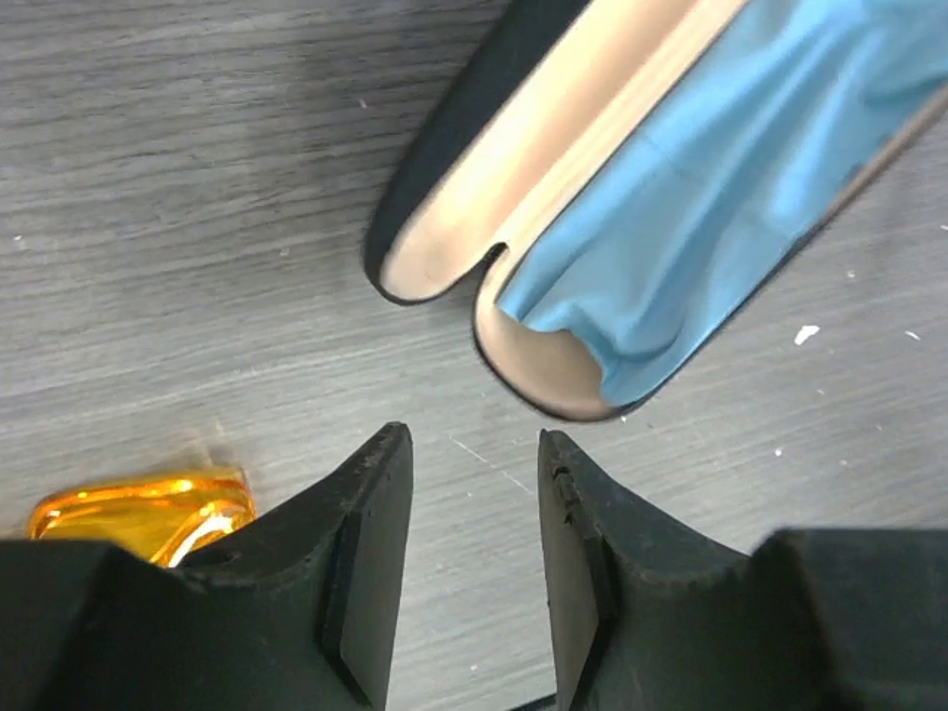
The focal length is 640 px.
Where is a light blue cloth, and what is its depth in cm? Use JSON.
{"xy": [821, 70], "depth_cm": 15.1}
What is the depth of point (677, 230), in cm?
16.7
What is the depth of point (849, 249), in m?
0.238
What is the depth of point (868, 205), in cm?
23.0
